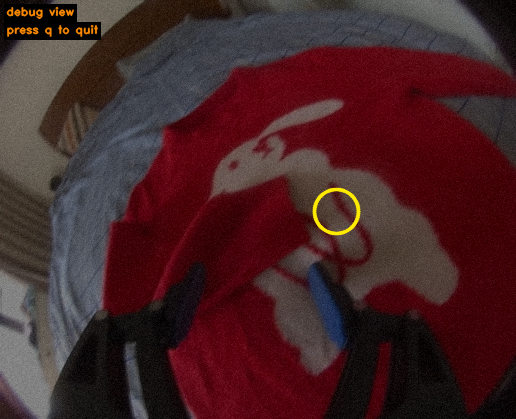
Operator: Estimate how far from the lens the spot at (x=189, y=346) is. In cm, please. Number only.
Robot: 12.5
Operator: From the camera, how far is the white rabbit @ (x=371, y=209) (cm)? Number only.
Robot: 10.9
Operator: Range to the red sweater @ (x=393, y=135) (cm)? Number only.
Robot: 11.7
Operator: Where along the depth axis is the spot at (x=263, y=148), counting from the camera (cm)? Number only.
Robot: 17.4
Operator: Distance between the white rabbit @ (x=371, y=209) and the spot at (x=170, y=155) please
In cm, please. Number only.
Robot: 23.7
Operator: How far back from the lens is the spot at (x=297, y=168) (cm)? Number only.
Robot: 14.7
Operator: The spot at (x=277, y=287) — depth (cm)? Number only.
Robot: 11.8
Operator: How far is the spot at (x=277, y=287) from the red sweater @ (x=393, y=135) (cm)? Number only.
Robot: 14.1
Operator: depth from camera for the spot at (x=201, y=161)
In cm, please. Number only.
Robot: 20.9
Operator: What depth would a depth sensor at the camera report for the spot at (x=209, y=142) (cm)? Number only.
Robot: 21.7
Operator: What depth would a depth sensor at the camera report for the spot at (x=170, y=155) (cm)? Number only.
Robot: 23.8
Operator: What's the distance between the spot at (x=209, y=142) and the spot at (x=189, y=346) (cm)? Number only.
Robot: 20.8
